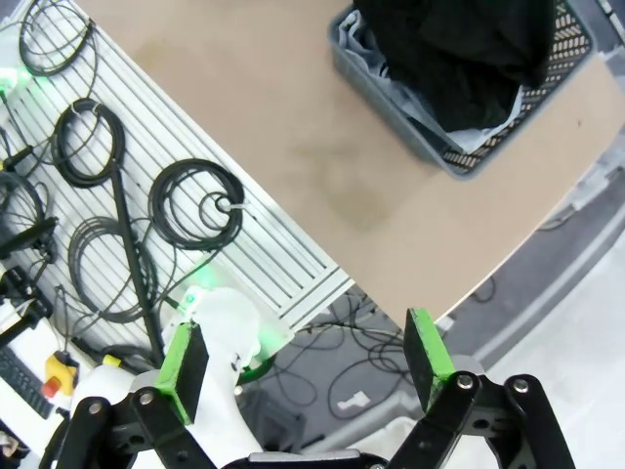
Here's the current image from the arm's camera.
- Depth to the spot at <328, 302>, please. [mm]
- 679 mm
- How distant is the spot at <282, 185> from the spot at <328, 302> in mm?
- 285 mm
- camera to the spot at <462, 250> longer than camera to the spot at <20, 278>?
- No
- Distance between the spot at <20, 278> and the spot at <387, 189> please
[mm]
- 820 mm
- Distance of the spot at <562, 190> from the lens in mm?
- 473 mm
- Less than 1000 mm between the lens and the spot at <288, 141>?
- Yes
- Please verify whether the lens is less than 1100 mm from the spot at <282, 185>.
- Yes
